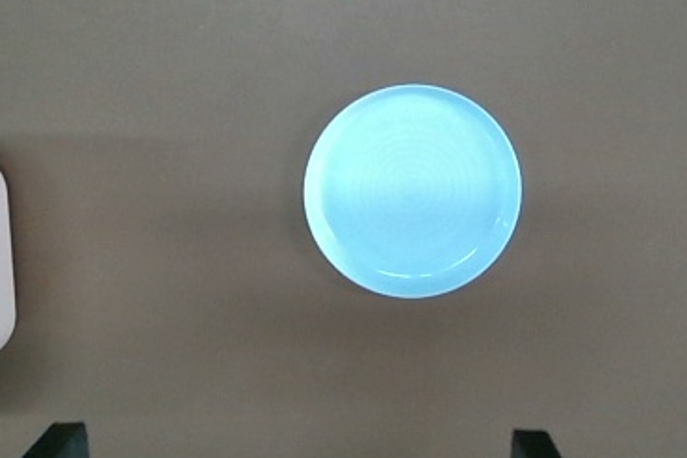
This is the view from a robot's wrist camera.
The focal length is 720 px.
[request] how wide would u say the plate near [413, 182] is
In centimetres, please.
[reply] 18.5cm
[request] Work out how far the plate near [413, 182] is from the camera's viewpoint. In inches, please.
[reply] 24.5in
